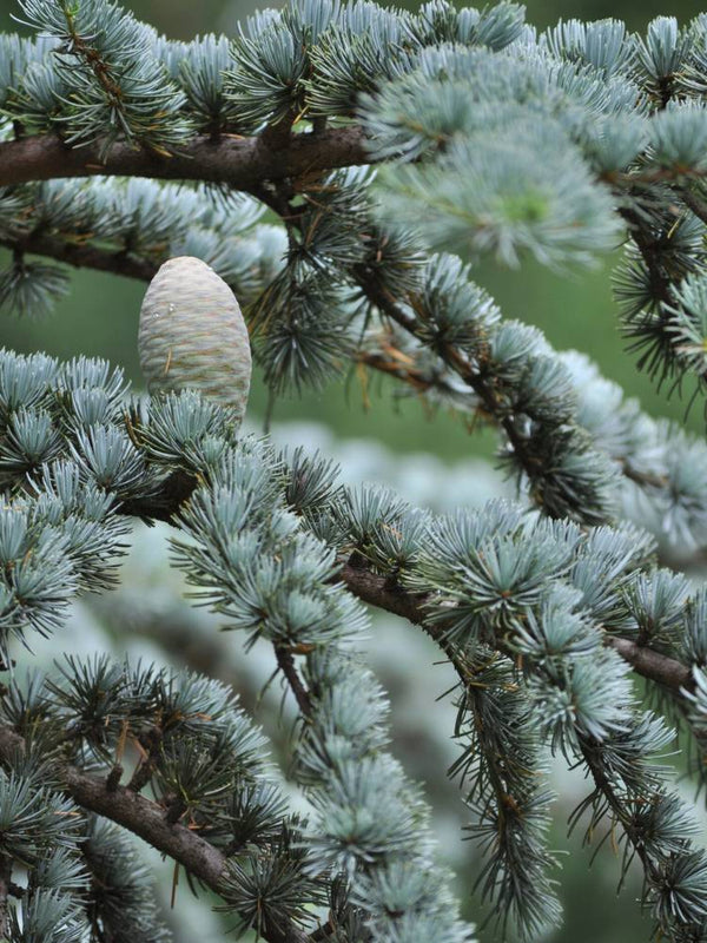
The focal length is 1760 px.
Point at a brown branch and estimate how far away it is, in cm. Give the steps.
Pixel: (417, 615)
Endpoints: (343, 580), (689, 676)
Apparent size = sqrt((689 - 343)^2 + (676 - 580)^2) = 359 px
Physical size: about 15.0 cm
Depth = focal length * physical size / apparent size = 1760 * 15.0 / 359 = 73.5 cm
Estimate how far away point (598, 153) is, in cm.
66.9
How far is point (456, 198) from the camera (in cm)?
61.3
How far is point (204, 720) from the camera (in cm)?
77.6
